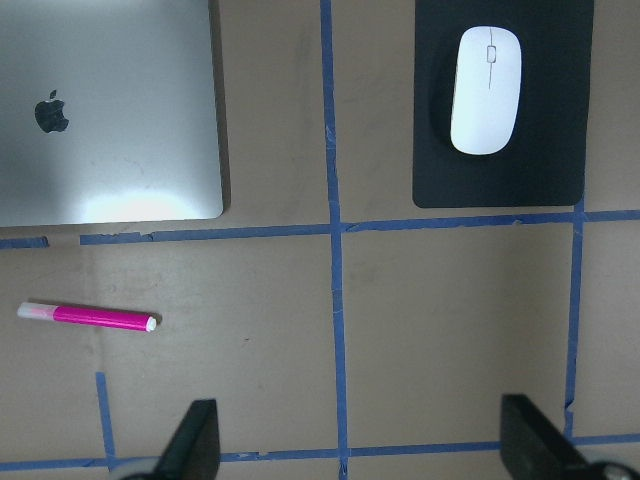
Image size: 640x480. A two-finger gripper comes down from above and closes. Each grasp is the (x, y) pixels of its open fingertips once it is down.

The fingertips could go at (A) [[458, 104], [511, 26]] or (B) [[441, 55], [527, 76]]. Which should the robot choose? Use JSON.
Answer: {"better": "B", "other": "finger_hits_object"}

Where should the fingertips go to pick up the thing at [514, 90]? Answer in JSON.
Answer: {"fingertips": [[438, 90], [524, 96]]}

